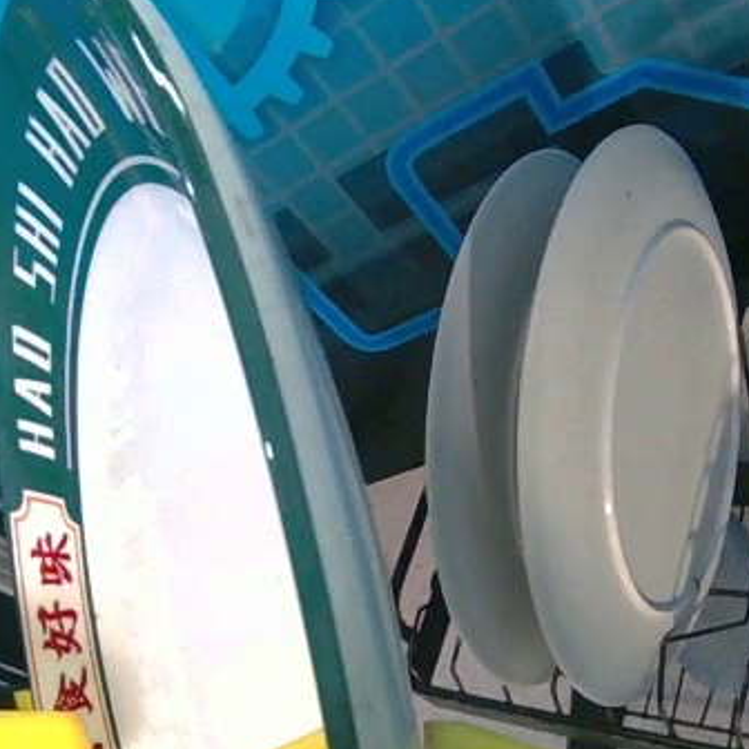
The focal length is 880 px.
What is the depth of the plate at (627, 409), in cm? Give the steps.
Real span ≈ 18.9 cm
Edges: (618, 703), (638, 126)
Span in the image = √((638 − 618)² + (703 − 126)²) = 577 px
Depth = focal length × real span / span in the image = 880 × 18.9 / 577 = 28.8 cm
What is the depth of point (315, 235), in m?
0.607
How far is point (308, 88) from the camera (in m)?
0.519
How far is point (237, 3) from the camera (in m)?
0.481
